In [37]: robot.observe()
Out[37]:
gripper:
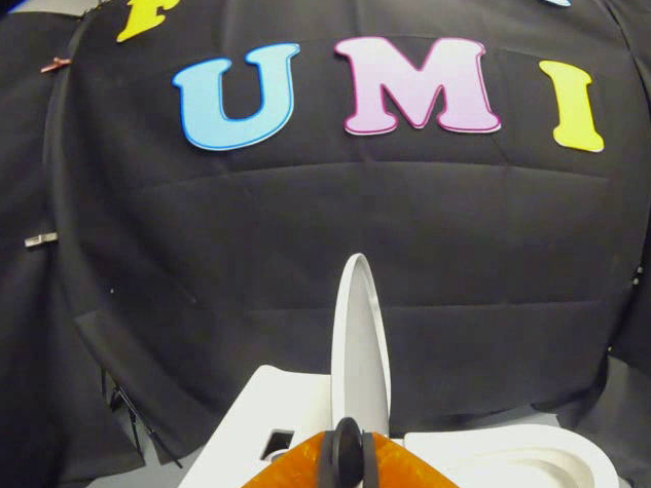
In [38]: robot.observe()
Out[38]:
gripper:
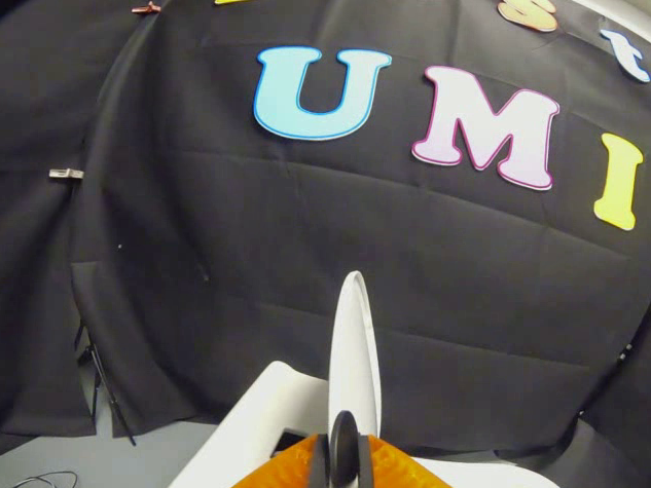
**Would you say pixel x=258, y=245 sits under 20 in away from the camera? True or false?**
false

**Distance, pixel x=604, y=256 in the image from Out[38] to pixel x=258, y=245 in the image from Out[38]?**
38.3 in

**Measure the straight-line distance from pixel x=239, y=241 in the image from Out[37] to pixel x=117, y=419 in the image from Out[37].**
46.9 in

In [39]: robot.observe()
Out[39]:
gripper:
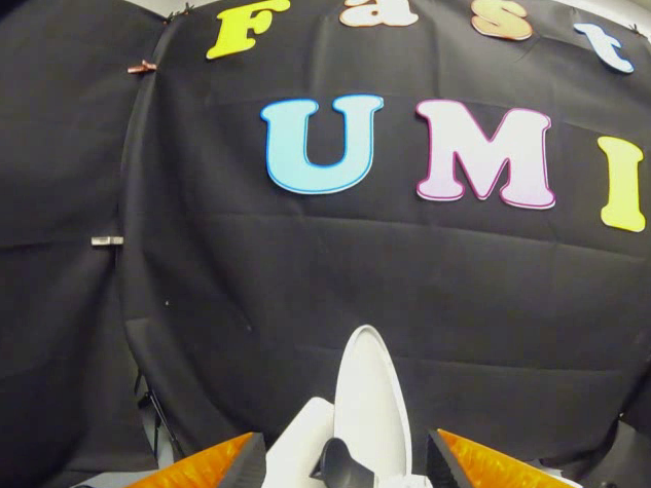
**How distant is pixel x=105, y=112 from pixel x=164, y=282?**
28.3 in

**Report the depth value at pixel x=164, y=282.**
40.8 in

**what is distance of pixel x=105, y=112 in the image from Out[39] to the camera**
32.1 in

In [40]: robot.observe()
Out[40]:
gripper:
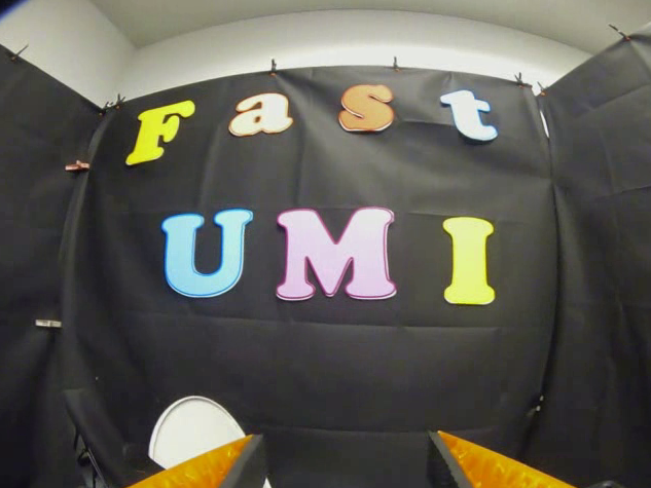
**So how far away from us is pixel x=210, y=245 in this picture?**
41.3 in

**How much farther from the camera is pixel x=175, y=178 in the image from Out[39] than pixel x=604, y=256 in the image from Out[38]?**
11.3 in

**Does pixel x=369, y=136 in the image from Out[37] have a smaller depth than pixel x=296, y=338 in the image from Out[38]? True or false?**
true

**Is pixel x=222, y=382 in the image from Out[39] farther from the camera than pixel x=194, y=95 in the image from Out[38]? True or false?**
true

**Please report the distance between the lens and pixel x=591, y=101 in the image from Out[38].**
25.0 in

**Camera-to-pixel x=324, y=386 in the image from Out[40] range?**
36.5 in

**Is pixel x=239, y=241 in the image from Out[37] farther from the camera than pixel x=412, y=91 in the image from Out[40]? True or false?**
false

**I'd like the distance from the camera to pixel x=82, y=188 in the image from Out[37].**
32.5 in

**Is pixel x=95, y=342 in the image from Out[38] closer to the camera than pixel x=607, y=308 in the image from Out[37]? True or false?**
false

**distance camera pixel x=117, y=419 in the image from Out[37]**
42.6 in

